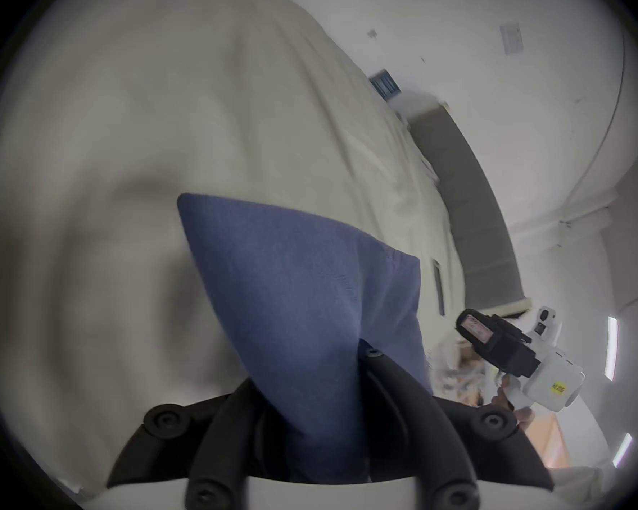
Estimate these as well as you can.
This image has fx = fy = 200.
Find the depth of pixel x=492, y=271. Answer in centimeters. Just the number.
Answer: 64.9
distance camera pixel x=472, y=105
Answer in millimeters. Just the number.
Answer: 839
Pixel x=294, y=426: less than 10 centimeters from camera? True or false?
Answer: true
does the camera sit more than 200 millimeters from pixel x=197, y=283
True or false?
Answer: false
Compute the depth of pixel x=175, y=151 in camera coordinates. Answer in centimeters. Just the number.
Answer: 9.3
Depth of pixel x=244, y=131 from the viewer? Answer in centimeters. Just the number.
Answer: 13.3
